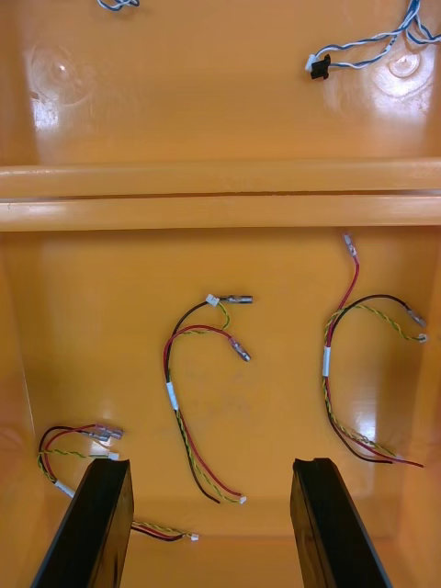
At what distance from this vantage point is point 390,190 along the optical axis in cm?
17.5

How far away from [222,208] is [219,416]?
171 millimetres

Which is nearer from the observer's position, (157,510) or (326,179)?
(326,179)

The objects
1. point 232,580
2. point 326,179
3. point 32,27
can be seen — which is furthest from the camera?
point 232,580

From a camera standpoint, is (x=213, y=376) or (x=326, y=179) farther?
(x=213, y=376)

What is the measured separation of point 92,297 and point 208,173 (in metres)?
0.132

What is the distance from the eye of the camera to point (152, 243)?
0.809ft

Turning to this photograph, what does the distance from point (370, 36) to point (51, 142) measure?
0.205 meters

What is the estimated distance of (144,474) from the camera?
29.6cm

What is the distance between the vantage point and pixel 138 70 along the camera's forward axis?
0.218m

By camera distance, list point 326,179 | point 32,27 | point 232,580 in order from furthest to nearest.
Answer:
point 232,580 > point 32,27 > point 326,179

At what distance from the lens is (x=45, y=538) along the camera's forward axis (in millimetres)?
305

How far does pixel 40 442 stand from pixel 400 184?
0.308m

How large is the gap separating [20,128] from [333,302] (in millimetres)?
236

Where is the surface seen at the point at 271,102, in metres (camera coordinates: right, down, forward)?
(0.036, -0.118, 0.222)

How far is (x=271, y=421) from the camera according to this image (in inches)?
11.04

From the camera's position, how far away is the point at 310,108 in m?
0.222

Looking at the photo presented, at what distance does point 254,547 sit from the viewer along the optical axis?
305 mm

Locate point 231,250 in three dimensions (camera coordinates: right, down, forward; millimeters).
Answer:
(12, -29, 247)

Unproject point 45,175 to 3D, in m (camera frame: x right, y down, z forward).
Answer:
(-0.082, -0.058, 0.176)

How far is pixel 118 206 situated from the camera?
0.584ft

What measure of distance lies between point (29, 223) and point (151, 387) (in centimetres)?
14.8

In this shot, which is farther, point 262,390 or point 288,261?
point 262,390
